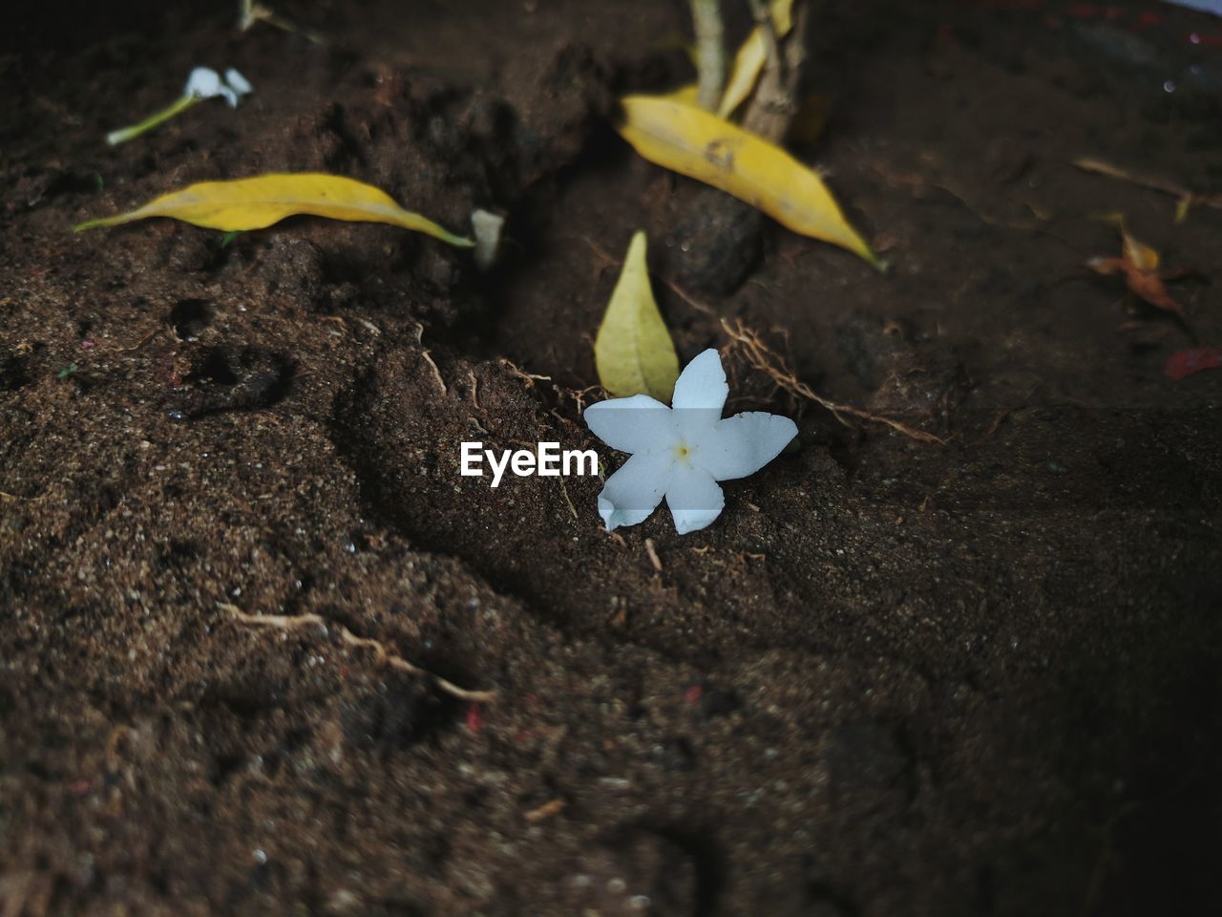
Input: Find the distance between the flower petal located at <743, 444> and the camera. No need to be exact.
Output: 25 cm
Input: Less than 20 cm between the lens and the yellow leaf located at <280, 205>?
Output: No
Input: Is the point at <289, 196> nearer to the point the photo was taken from than the thin dry root located at <361, 643>?
Output: No
Input: How far apart, point to point, are the flower petal located at <743, 444> and the thin dry root located at <361, 643>? No need to be exact.
Output: 8 cm
